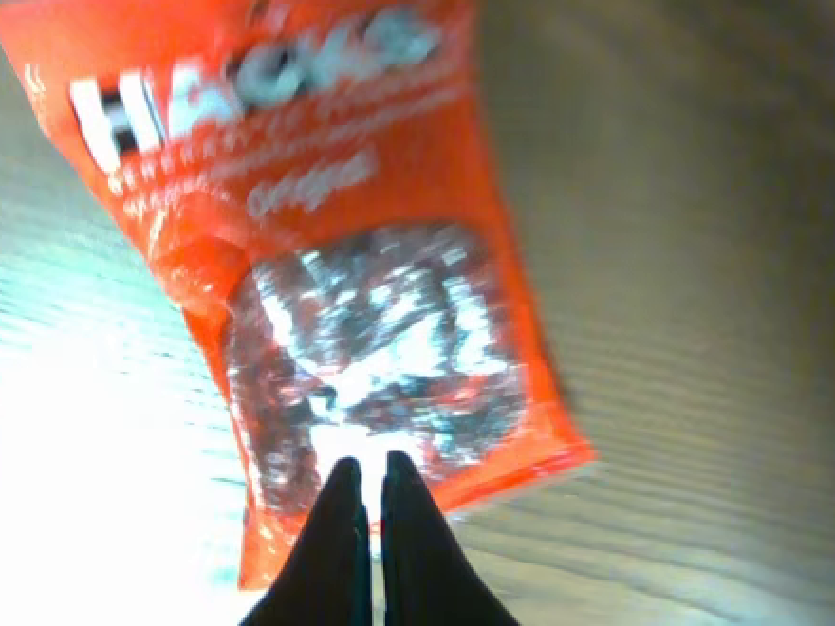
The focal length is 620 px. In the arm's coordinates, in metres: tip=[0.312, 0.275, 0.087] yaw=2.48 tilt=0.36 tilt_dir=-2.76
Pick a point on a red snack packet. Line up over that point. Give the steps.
Red snack packet: pixel (249, 88)
Going straight down, the gripper lands at: (314, 385)
Error right in the image ≈ -0.015 m
Error up in the image ≈ 0.073 m
Image right, in the arm's axes = (cos(yaw), sin(yaw)) = (cos(2.48), sin(2.48)) = (-0.789, 0.614)
Image up, in the arm's axes = (-sin(yaw), cos(yaw)) = (-0.614, -0.789)
Move = error right × image right + error up × image up = -0.015 × (-0.789, 0.614) + 0.073 × (-0.614, -0.789) = (-0.033, -0.067) m
New position = tip + move = (0.312, 0.275) + (-0.033, -0.067) = (0.279, 0.208) m
Distance to move = √((-0.033)² + (-0.067)²) = 0.075 m
Lined up already (within 0.02 m)? 0.075 ≥ 0.02, so no
